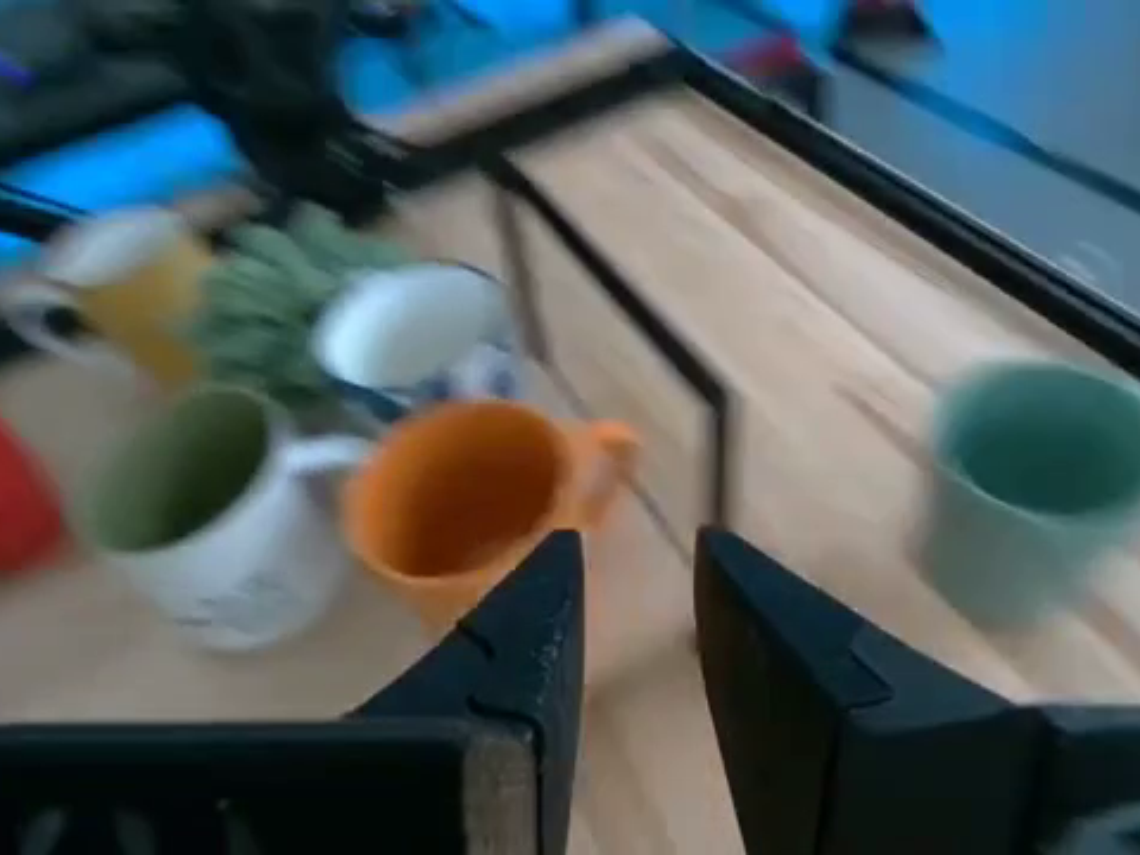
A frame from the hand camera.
> If this photo were rotated a quarter turn counterclockwise, would the orange mug at pixel (x=483, y=476) end up below or above the white mug at pixel (x=181, y=509)?
above
> Suppose I mirror this picture across its vertical axis. Would the teal green mug at pixel (x=1053, y=435) then appear on the left or right?
left
> Which piece, right or left, would the orange mug at pixel (x=483, y=476) land in if the picture were sliced top to bottom at a point between the orange mug at pixel (x=483, y=476) and the teal green mug at pixel (x=1053, y=435)?
left
> With left and right reversed by mistake, which of the handle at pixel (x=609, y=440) or the white mug at pixel (x=181, y=509) would be picked as 'the one on the left'?
the handle
